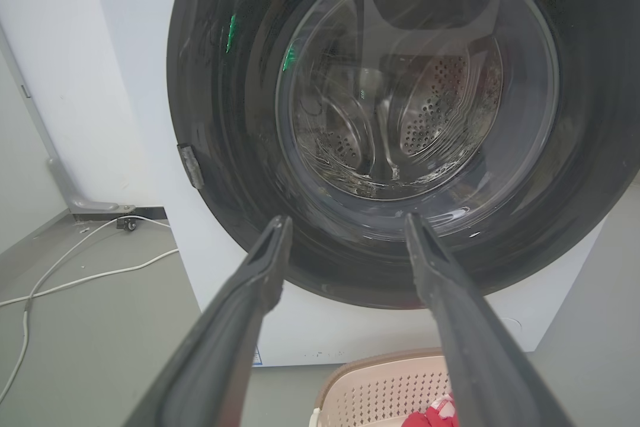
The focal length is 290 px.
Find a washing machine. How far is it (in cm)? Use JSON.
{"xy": [334, 150], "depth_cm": 39.4}
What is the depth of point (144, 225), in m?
1.027
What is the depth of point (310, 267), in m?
0.381
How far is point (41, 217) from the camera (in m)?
0.888
